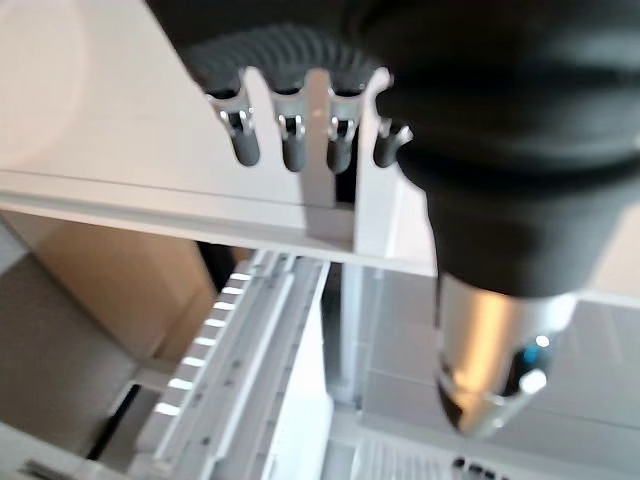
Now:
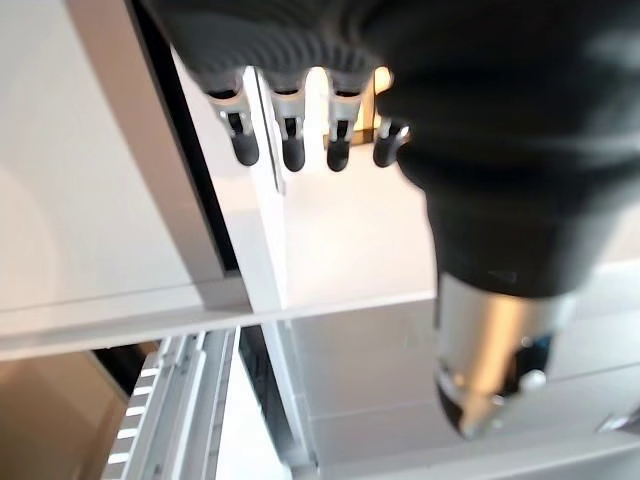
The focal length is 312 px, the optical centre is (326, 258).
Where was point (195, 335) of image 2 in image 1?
[286, 256]
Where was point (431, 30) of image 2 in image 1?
on the gripper
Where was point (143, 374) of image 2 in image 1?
[234, 276]
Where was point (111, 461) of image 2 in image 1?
[198, 342]
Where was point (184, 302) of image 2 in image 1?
[287, 221]
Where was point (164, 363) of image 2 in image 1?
[255, 273]
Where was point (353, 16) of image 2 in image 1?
on the gripper
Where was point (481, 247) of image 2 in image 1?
on the gripper
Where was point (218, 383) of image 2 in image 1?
[299, 308]
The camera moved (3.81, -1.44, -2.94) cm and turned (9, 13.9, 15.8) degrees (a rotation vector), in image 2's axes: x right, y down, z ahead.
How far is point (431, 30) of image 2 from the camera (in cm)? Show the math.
In image 1: it moves with the camera, so can't triangulate
Depth by eye ≈ 5.0 cm
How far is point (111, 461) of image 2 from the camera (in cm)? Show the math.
In image 1: (198, 342)
Lens distortion: small
Corrected for the turn = (198, 342) rotated by (-9, -13.9, -15.8) degrees = (128, 465)
Parallax in x = 128 - 111 = 17 px
Pixels from centre = 128 - 326 = -198 px
Depth = (focal length * move right - pixels from centre * move ahead) / parallax = (312 * 3.81 - (-198) * (-2.94)) / 17 = (1188.72 - 582.12) / 17 = 606.6 / 17 = 35.7 cm
